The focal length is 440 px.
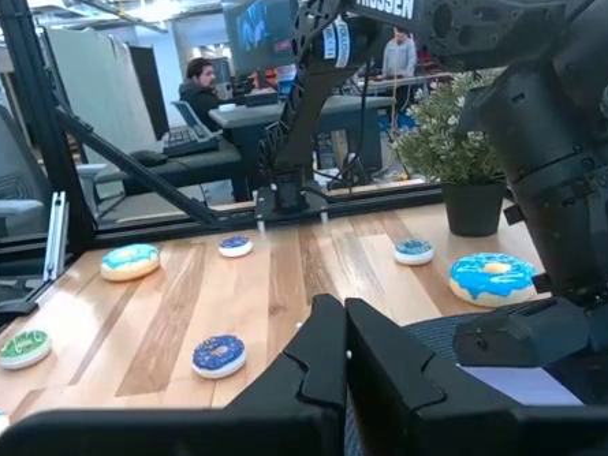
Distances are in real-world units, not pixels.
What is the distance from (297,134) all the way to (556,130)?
491 millimetres

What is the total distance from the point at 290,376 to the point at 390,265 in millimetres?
501

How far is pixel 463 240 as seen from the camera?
0.602 meters

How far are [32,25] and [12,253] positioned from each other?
0.362 meters

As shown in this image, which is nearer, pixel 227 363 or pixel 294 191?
pixel 227 363

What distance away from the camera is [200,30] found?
3.591 metres

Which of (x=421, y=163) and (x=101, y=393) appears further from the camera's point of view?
(x=421, y=163)

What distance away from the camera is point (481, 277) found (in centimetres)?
43.9

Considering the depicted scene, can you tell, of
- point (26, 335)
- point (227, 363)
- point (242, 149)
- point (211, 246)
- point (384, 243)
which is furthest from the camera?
point (242, 149)

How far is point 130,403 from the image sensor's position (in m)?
0.365

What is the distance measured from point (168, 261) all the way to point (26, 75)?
0.340 m

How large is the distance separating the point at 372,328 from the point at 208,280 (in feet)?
1.680

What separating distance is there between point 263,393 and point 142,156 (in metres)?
1.111

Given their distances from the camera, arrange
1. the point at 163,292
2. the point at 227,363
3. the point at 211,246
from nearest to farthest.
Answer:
1. the point at 227,363
2. the point at 163,292
3. the point at 211,246

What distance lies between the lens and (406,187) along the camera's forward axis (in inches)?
31.26

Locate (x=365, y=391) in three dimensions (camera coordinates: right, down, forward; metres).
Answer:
(0.011, 0.030, 0.082)

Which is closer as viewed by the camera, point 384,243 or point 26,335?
point 26,335

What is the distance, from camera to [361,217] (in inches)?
28.99

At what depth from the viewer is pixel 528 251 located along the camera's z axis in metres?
0.548

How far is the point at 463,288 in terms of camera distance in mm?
443

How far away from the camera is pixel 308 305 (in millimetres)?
485

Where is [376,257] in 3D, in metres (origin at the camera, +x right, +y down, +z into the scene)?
(0.094, 0.038, 0.582)

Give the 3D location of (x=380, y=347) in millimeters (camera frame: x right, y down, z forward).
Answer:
(13, 21, 78)
